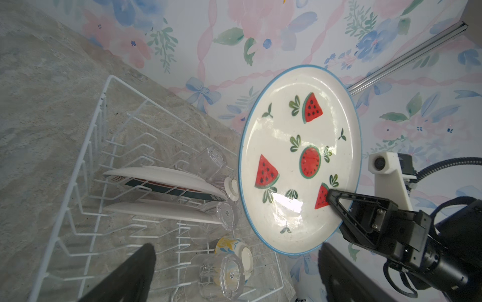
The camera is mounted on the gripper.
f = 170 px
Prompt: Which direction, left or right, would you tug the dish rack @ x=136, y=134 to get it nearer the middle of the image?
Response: right

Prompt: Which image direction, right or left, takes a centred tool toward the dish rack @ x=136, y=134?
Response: left

